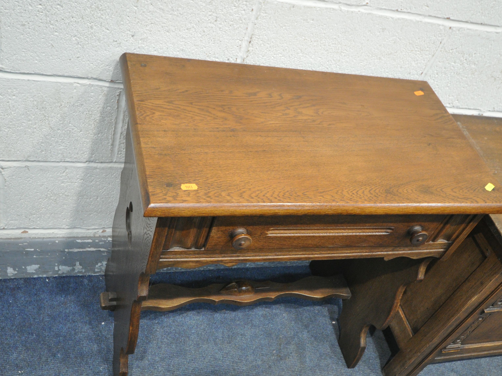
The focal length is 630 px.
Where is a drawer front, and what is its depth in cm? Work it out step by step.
Location: (321, 232)
Opposite edges: (209, 234), (437, 230)
Size in the image = √((437 − 209)² + (234 − 230)²) = 228 px
Actual size ≈ 36.4 cm
Distance = focal length × actual size ÷ size in the image = 630 × 36.4 ÷ 228 = 100.6 cm
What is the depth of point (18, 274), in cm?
142.5
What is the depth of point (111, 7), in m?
1.074
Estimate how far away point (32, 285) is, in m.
1.427
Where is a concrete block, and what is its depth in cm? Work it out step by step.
Location: (108, 22)
Opposite edges: (1, 18), (245, 27)
Size in the image = √((245 − 1)² + (27 − 18)²) = 244 px
Actual size ≈ 42.2 cm
Distance = focal length × actual size ÷ size in the image = 630 × 42.2 ÷ 244 = 109.0 cm
